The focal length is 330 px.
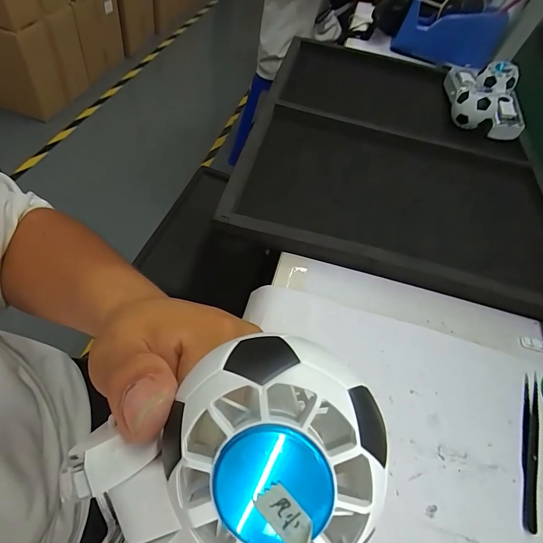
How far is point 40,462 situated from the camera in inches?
10.42

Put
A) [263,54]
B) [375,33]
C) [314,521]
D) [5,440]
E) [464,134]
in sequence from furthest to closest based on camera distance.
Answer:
[263,54] → [375,33] → [464,134] → [5,440] → [314,521]

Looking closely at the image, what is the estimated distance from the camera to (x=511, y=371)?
355mm

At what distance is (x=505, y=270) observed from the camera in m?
0.484

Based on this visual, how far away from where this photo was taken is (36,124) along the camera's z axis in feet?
4.896

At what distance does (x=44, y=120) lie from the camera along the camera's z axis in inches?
58.53

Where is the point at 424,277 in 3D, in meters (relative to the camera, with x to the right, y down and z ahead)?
(0.164, 0.007, 0.386)

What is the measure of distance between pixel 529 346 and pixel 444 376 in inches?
4.50

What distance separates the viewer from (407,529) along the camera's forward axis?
10.03 inches

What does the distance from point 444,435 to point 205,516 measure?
0.290 meters

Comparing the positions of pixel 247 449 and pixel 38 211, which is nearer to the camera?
pixel 247 449

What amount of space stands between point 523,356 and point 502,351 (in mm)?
21

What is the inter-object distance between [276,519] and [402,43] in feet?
3.327

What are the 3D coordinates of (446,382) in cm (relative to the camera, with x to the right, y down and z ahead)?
(16.0, 10.5, 33.1)

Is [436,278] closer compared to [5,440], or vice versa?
[5,440]

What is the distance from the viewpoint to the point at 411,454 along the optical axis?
0.285 meters

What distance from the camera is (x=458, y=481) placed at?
0.281 m

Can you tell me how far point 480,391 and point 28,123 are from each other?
6.389ft

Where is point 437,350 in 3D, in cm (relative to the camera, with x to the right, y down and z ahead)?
(16.1, 7.9, 34.9)

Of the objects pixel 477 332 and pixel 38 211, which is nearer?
pixel 38 211

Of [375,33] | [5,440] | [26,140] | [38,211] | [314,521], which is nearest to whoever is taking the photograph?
[314,521]

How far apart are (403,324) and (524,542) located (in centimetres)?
17.9

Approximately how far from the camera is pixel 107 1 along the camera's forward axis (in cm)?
152.0
